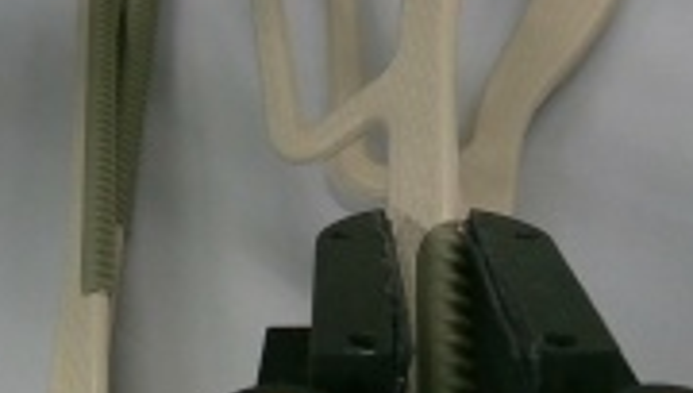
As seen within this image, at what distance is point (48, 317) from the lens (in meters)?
0.18

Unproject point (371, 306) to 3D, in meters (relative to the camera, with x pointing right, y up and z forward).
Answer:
(0.003, -0.011, 0.086)

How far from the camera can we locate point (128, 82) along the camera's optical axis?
200 millimetres

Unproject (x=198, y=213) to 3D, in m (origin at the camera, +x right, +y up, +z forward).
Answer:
(-0.032, -0.004, 0.181)

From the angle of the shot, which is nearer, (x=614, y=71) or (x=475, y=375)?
(x=475, y=375)

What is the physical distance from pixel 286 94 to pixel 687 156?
0.280 feet

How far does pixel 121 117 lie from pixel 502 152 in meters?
0.09

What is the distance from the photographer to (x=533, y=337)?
0.07 m

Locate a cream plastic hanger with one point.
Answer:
(448, 132)

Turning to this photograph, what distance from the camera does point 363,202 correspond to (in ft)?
0.55

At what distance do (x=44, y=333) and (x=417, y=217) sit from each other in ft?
0.34

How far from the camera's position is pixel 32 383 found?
0.554 ft

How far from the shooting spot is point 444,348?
0.09m

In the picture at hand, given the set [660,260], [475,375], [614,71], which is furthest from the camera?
[614,71]

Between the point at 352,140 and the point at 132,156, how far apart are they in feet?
0.18

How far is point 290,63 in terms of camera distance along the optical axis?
195mm

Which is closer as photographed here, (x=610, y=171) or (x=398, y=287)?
(x=398, y=287)

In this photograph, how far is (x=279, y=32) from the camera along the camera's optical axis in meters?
0.20
